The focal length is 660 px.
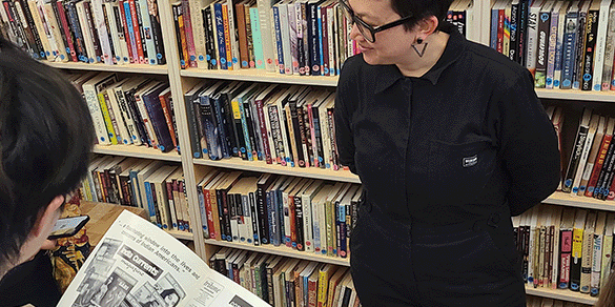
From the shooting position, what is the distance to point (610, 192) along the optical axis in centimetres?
201

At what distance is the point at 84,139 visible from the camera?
2.41 feet

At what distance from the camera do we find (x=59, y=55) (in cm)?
245

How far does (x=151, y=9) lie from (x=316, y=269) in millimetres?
1139

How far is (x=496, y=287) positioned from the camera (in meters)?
1.63

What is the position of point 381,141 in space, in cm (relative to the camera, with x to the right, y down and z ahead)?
(17, -3, 154)

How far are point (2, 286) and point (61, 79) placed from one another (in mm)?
1427

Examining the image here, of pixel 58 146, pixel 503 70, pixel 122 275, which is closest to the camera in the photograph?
pixel 58 146

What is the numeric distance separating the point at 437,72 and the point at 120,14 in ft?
4.24

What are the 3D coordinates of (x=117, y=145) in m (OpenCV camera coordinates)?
(-0.75, -0.03, 2.55)

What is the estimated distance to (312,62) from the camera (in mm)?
2161

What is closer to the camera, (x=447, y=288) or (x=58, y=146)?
(x=58, y=146)

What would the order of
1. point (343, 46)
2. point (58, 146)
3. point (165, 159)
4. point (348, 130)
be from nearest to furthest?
point (58, 146), point (348, 130), point (343, 46), point (165, 159)

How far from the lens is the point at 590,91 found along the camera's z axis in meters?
1.90

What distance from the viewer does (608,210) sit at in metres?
2.15

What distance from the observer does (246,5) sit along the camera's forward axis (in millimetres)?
2178

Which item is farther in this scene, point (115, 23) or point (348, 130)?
point (115, 23)

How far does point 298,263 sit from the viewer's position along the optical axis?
2.57 metres

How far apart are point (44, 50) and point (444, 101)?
167 centimetres

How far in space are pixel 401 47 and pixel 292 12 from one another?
0.74 meters

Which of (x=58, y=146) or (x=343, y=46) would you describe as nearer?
(x=58, y=146)

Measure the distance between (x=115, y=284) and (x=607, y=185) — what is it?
1.53 meters

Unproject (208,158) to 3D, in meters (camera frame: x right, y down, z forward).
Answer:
(-0.37, 0.02, 2.41)
